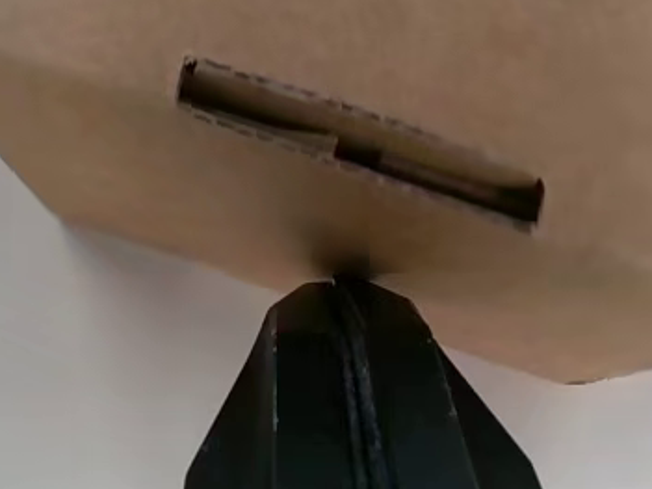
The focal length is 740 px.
Looking at this photo, what's the depth of the spot at pixel (638, 41)? Answer in a sentence.
I'd estimate 2.8 inches.
Range to the spot at pixel (21, 60)? Tell me briefly.
Roughly 2.5 inches from the viewpoint.
the depth at the spot at pixel (283, 198)? Answer in a sentence.
Its depth is about 3.0 inches.
Please estimate how far the spot at pixel (283, 198) lies from the spot at pixel (545, 13). Tell me briefly.
Best guess: 1.2 inches.
Depth estimate for the spot at pixel (415, 400), please. Answer in a sentence.
It's about 2.6 inches away.
What distance is there between the spot at pixel (459, 15) and the spot at pixel (417, 380)? Tell me briefly.
Estimated: 1.4 inches.
I want to know how far the spot at pixel (417, 380) is from the camera. Answer in a sentence.
The depth is 2.7 inches.
What's the camera's distance to the spot at pixel (545, 13)? Tell me briefly.
2.8 inches from the camera.
